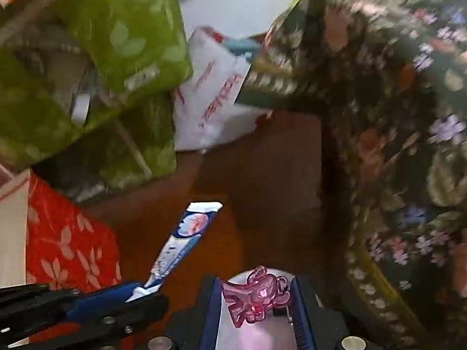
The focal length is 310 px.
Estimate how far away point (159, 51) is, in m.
0.432
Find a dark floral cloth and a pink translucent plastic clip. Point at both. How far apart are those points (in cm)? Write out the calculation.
Dark floral cloth: pixel (459, 100), depth ≈ 17.8 cm
Pink translucent plastic clip: pixel (264, 293), depth ≈ 12.6 cm
Difference in the image plane ≈ 18.2 cm
Depth difference = 17.8 - 12.6 = 5.2 cm
Distance = √(difference in the image plane² + depth difference²) = √(18.2² + 5.2²) = 18.9 cm
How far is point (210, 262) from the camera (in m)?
0.699
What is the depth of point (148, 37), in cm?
40.5
